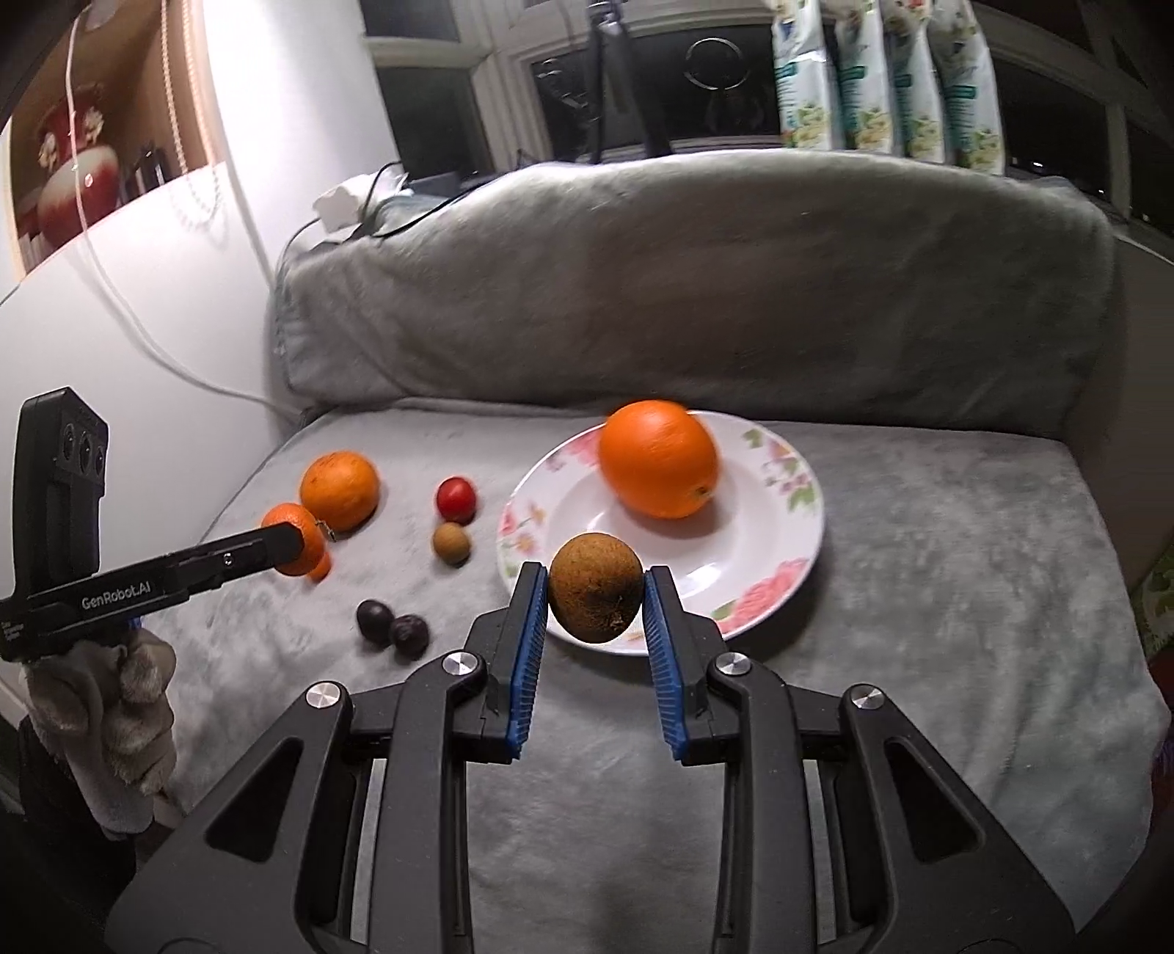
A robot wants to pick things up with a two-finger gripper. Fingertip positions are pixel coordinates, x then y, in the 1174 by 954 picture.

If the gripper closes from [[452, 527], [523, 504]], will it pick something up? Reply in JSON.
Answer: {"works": false, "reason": "misses"}

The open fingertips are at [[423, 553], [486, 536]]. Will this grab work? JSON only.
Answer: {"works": true}

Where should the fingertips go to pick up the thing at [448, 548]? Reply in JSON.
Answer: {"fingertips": [[415, 547], [497, 547]]}

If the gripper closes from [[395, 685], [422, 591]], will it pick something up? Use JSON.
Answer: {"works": true}

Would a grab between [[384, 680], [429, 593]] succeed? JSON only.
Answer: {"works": true}

